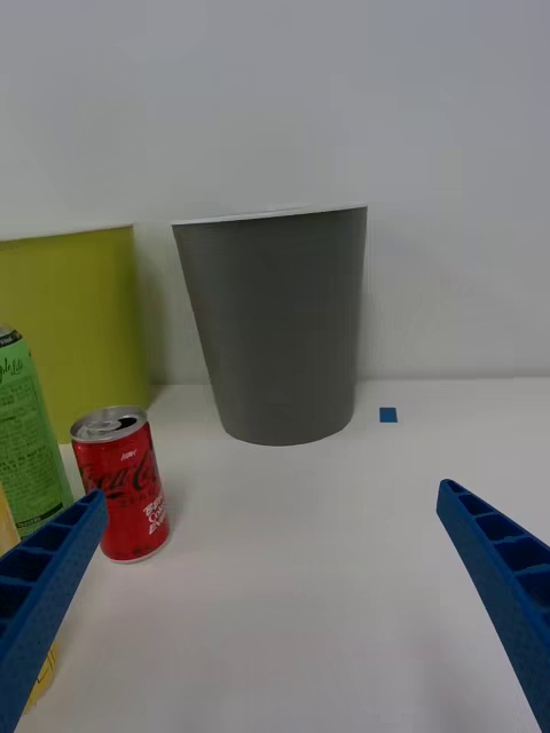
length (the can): 11.3 cm.
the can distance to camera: 30.3 cm.
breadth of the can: 5.1 cm.
